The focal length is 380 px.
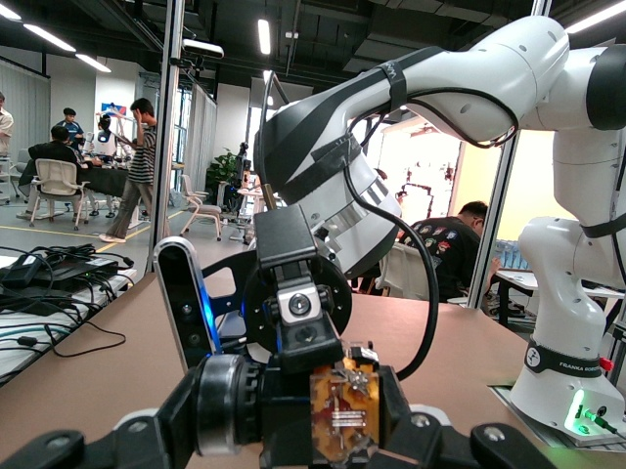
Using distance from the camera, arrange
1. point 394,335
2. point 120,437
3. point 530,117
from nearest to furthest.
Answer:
point 120,437 → point 530,117 → point 394,335

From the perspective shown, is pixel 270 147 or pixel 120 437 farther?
pixel 270 147

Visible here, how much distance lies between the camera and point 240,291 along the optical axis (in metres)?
0.310

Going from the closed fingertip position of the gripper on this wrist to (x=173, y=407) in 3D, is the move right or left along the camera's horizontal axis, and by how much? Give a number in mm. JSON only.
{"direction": "left", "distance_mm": 37}

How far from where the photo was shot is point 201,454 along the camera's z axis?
0.129 m

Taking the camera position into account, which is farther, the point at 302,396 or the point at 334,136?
the point at 334,136

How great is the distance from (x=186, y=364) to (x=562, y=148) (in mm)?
622

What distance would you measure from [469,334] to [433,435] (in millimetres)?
1200

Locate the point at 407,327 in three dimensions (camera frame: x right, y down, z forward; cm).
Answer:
(28.3, 27.7, 117.6)

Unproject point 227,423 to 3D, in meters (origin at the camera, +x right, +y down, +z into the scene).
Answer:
(-0.030, 0.063, 0.127)

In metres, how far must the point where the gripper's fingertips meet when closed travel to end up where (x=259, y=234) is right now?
0.091

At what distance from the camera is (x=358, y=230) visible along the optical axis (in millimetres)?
395

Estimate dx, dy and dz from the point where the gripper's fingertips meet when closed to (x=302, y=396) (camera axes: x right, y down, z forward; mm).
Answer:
(6, -8, -34)

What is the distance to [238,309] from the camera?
28.5 centimetres

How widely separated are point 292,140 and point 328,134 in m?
0.037

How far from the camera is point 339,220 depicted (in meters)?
0.392

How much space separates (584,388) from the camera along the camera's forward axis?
712 millimetres

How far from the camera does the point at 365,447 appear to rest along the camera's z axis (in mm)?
129

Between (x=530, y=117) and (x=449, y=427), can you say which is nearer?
(x=449, y=427)

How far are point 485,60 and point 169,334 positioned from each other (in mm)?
841

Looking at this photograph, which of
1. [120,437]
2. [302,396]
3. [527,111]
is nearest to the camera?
[120,437]

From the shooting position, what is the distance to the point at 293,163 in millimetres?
392

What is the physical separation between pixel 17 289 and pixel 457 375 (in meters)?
1.109

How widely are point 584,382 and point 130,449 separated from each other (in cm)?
86.1

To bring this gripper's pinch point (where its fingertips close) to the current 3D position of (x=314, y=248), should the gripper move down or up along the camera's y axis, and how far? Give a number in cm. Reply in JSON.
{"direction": "up", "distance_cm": 5.7}

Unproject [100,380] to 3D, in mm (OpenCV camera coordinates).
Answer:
(-393, 258, 684)

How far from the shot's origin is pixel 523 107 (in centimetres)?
44.8
